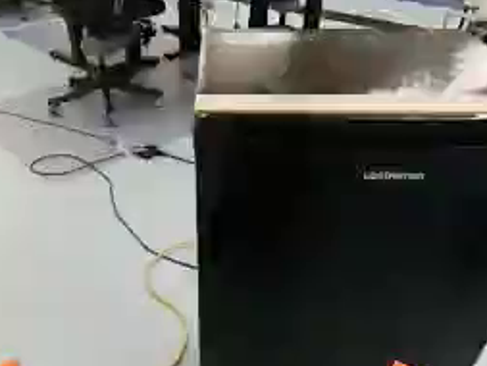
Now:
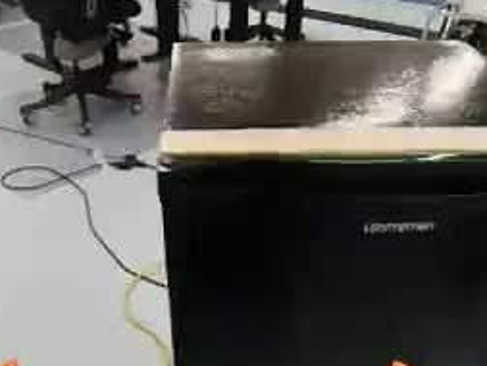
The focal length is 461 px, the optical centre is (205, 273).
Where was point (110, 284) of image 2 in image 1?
[132, 261]
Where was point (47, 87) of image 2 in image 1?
[73, 81]
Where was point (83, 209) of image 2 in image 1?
[107, 194]
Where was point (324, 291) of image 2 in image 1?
[330, 236]
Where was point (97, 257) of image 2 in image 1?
[120, 237]
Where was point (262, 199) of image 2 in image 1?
[278, 149]
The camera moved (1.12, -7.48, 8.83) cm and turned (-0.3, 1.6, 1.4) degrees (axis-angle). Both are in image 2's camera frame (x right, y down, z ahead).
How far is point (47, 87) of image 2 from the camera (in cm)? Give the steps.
Same point in image 1: (73, 81)
Lens distortion: small
With the camera's turn undone = (73, 81) rotated by (0.3, -1.6, -1.4) degrees = (54, 80)
Disparity in x = 54 − 47 = 7 px, too small to triangulate
Depth by eye ≈ 261.9 cm
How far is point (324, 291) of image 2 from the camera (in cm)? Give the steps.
Same point in image 1: (330, 236)
Lens distortion: small
With the camera's turn undone = (330, 236) rotated by (0.3, -1.6, -1.4) degrees = (315, 231)
Disparity in y = 231 − 291 = -60 px
Pixels from centre = 231 − 273 = -42 px
Depth = (focal length × move down − pixels from centre × move ahead) ÷ disparity = (461 × (-7.48) − (-42) × 8.83) ÷ (-60) = (-3448.28 − (-370.86)) ÷ (-60) = -3077.42 ÷ (-60) = 51.3 cm
